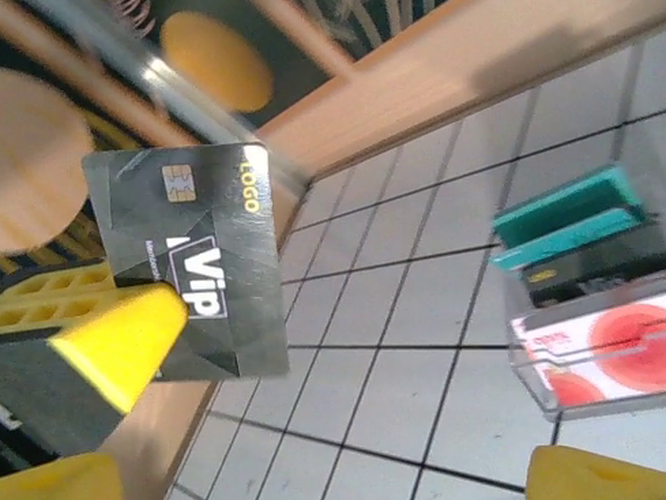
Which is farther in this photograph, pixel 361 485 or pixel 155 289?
pixel 361 485

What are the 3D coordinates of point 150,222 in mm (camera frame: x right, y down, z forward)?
(-56, -8, 163)

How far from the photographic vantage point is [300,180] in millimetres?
949

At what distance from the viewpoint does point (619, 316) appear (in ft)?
0.986

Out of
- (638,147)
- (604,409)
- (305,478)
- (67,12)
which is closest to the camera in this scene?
(604,409)

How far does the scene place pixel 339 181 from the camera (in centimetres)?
81.2

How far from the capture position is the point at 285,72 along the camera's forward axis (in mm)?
757

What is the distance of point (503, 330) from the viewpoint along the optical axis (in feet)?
1.380

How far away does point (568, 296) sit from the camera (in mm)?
336

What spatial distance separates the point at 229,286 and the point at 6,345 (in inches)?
2.67

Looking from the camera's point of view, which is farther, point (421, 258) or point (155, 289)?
point (421, 258)

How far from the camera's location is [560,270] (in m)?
0.343

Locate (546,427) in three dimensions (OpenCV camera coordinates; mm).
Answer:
(138, 115, 347)

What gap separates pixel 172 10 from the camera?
73.6cm

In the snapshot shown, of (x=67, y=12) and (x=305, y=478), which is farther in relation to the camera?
(x=67, y=12)

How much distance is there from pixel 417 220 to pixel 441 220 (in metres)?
0.039

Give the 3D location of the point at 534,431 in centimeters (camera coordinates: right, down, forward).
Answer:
(13.2, 11.9, 35.1)

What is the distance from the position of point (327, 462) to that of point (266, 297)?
1.168 ft

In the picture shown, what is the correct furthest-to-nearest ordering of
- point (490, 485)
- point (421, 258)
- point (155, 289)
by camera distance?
point (421, 258)
point (490, 485)
point (155, 289)

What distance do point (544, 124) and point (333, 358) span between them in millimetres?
311

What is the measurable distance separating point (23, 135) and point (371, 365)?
56.8 centimetres

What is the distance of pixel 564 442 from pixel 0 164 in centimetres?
72.8

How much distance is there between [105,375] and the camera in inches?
6.21
